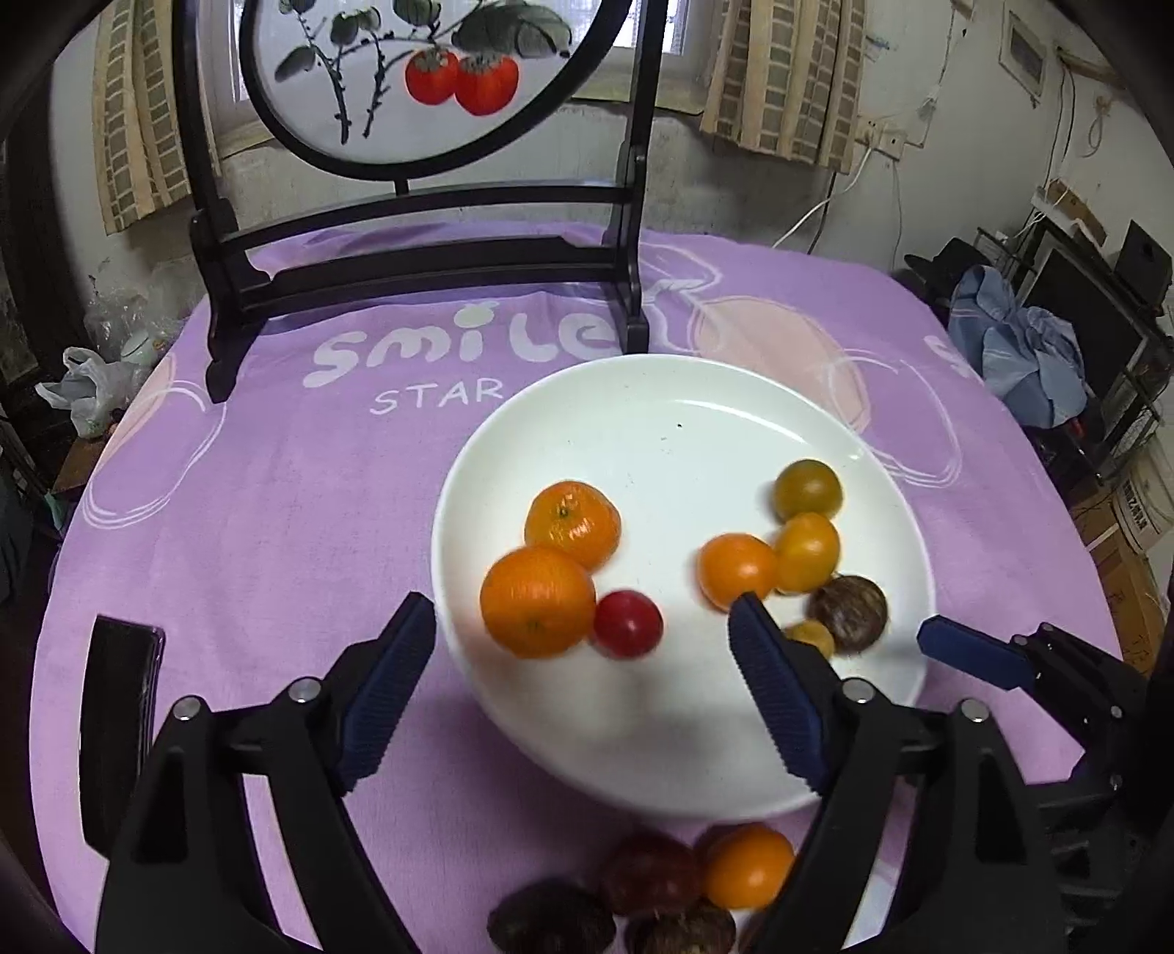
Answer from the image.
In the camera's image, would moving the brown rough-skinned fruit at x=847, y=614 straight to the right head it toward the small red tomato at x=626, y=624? no
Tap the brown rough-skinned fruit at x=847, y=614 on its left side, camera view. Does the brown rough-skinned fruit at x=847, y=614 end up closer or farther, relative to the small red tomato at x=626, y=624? farther
